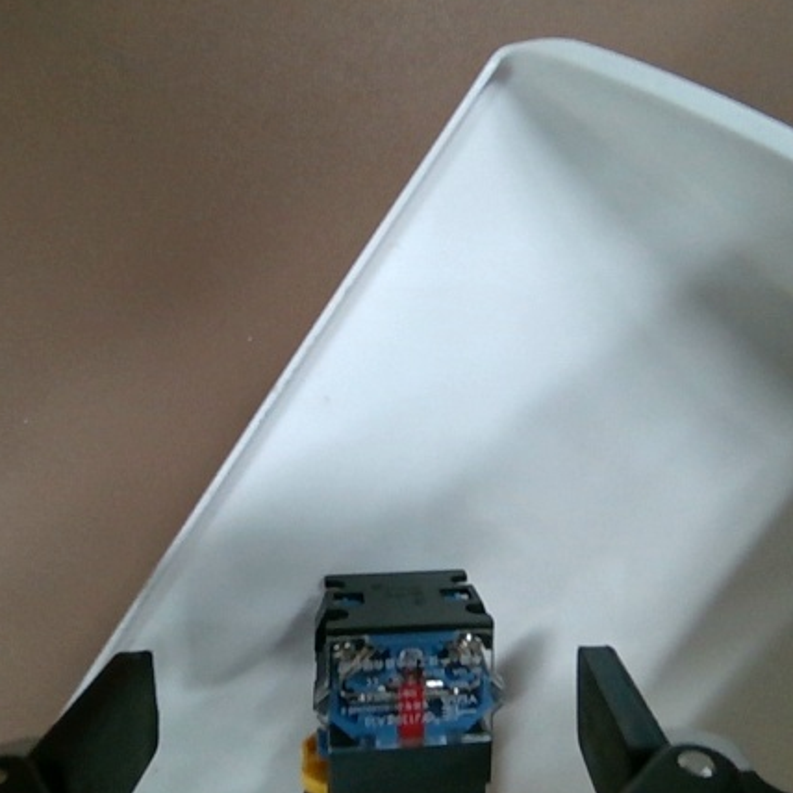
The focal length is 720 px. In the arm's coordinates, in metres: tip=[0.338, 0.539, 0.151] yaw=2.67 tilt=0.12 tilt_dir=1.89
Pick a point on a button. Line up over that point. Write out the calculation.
Button: pixel (406, 697)
Where the gripper would land: (366, 662)
Error right in the picture ≈ 0.007 m
Error up in the picture ≈ 0.006 m (as if seen from straight overhead; perspective puts the point's pixel below the landing spot)
Picture right, in the arm's axes = (cos(yaw), sin(yaw)) = (cos(2.67), sin(2.67)) = (-0.891, 0.454)
Picture up, in the arm's axes = (-sin(yaw), cos(yaw)) = (-0.454, -0.891)
Move = error right × picture right + error up × picture up = 0.007 × (-0.891, 0.454) + 0.006 × (-0.454, -0.891) = (-0.009, -0.002) m
Goal = tip + move = (0.338, 0.539) + (-0.009, -0.002) = (0.329, 0.537) m
Distance to move = √((-0.009)² + (-0.002)²) = 0.009 m
Lined up before moving (within 0.02 m)? 0.009 < 0.02, so yes
